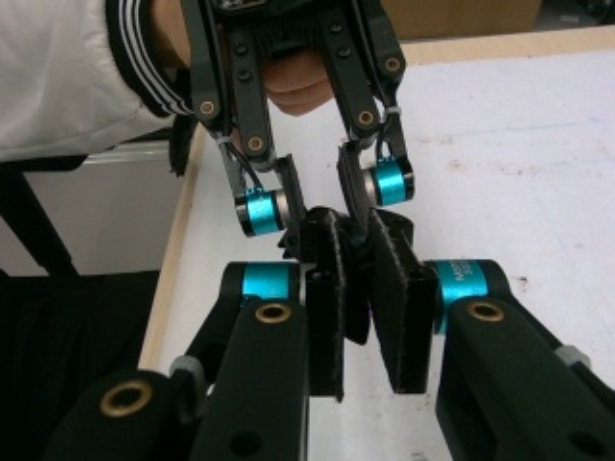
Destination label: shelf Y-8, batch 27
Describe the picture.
Two black grippers with bright blue parts face each other over a white tabletop with a wooden edge, and a person in a white sleeve with a striped black cuff holds the far one.
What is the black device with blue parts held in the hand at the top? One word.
Gripper
Who's closer to the camera, pixel (262, 146) or pixel (185, 385)?
pixel (185, 385)
From the camera, how far is pixel (47, 375) in cm?
39.9
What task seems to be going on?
Two grippers seem to be brought together over a table, perhaps to hand over or handle a small dark object.
whether the spot @ (358, 279) is farther from the viewer than pixel (125, 340)
Return a boolean.
false
which is deeper pixel (116, 256) or pixel (139, 287)
pixel (116, 256)
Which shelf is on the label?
Shelf Y-8
